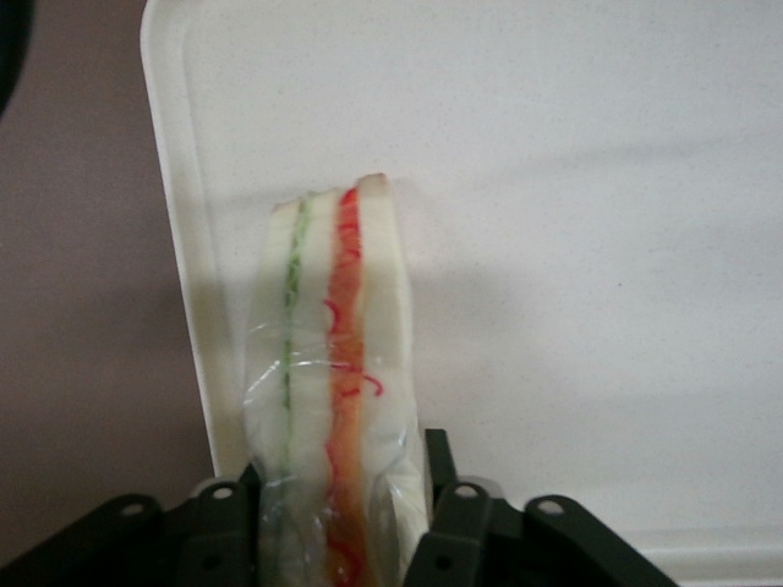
> Is the sandwich @ (332,405) within a radius of 0.07 m around the gripper fingertips? Yes or no?
Yes
